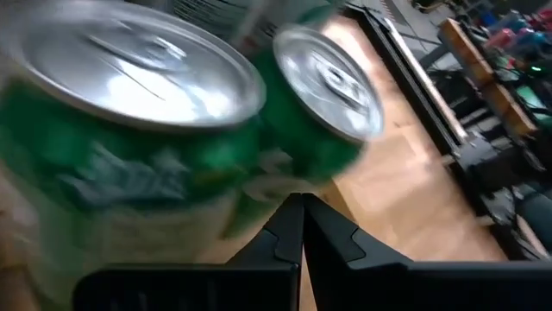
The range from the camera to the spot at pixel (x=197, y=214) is 7.9 centimeters.
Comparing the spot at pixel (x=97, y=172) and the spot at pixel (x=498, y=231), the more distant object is the spot at pixel (x=498, y=231).
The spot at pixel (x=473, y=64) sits 123.1 centimeters from the camera.
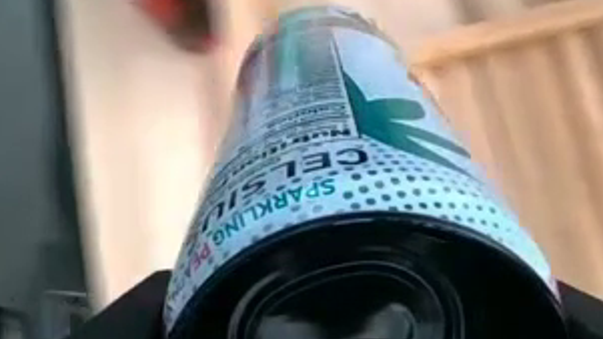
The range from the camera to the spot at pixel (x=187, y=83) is 52.2 centimeters.
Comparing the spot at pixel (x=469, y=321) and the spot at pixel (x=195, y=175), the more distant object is the spot at pixel (x=195, y=175).
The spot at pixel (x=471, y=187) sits 8.7 centimeters from the camera.
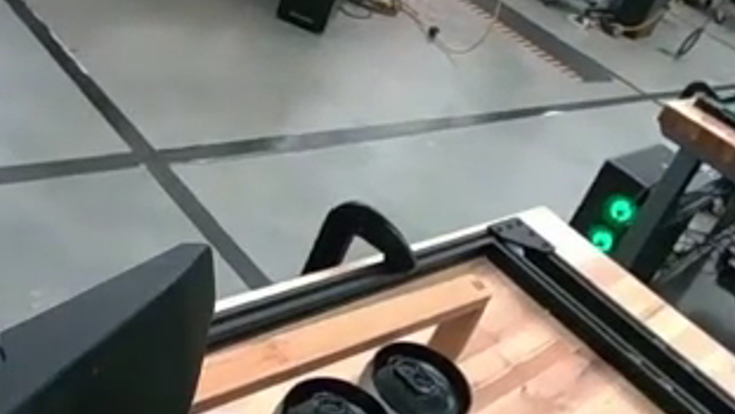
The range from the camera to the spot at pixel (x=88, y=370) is 7.6 centimeters.
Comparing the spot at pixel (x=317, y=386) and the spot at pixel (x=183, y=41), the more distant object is the spot at pixel (x=183, y=41).
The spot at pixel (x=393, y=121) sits 308.3 centimeters from the camera.
